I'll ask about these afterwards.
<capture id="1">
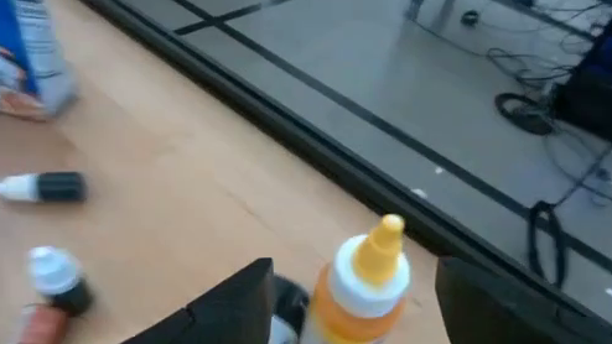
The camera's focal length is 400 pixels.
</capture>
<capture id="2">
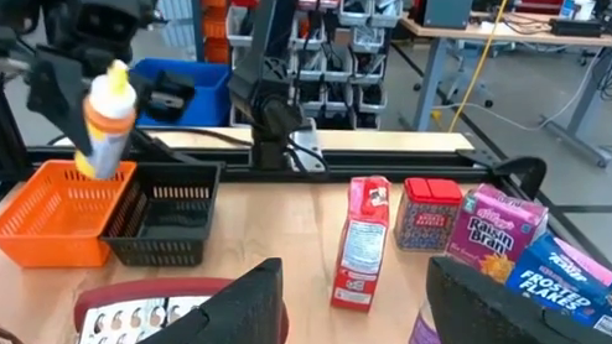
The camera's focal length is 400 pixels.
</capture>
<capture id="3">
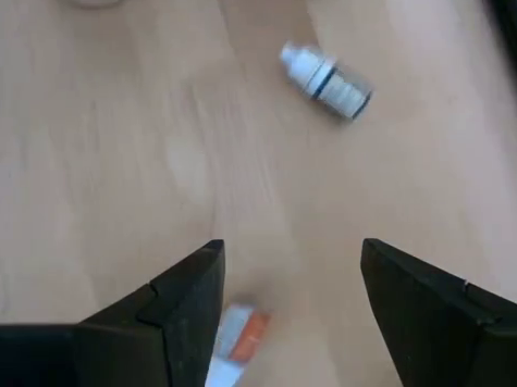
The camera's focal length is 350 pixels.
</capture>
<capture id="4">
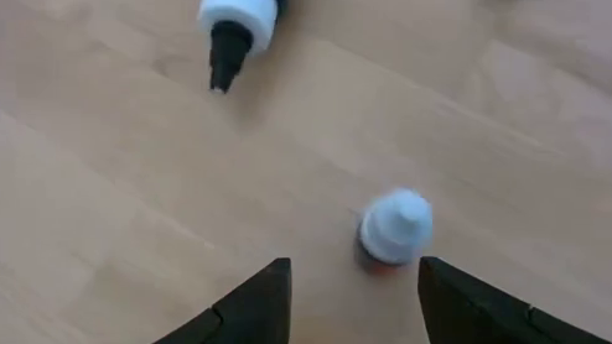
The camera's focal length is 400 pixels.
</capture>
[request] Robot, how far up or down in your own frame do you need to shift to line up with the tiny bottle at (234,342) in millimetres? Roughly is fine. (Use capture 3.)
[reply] 61 mm down
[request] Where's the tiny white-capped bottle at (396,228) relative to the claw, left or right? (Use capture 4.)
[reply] Right
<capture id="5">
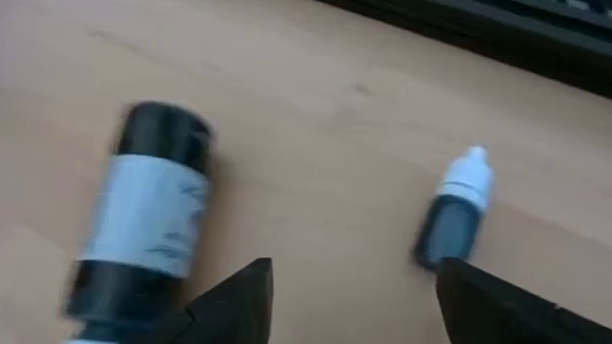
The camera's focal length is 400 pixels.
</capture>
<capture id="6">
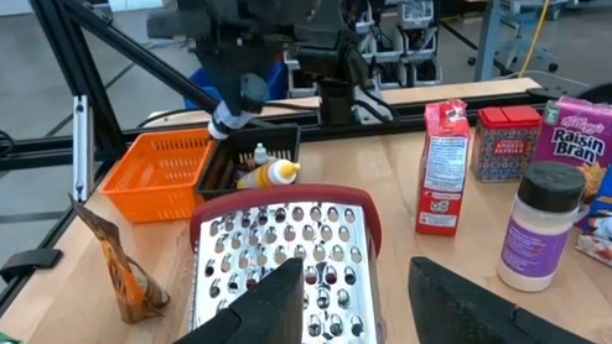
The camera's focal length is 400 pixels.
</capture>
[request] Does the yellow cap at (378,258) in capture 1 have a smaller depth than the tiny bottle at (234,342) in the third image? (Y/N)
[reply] Y
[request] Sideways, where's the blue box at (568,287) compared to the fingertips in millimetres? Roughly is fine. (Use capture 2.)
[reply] 199 mm to the right
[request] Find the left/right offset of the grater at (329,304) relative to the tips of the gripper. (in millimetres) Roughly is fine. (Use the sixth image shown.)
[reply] 2 mm to the left
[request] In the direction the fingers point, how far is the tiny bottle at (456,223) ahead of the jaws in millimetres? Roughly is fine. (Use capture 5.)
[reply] Approx. 29 mm
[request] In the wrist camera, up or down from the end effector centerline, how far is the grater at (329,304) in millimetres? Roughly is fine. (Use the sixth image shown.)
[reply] 90 mm down
